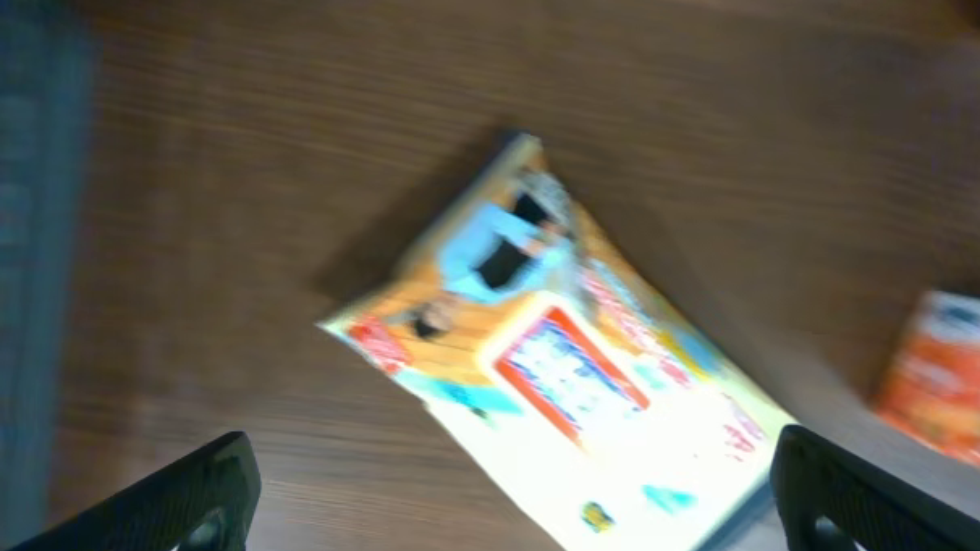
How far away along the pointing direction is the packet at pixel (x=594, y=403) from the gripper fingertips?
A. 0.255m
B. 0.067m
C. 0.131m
C
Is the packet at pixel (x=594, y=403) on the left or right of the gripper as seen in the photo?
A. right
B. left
A
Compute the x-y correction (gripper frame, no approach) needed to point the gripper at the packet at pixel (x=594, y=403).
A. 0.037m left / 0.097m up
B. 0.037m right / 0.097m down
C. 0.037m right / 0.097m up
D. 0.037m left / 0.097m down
B
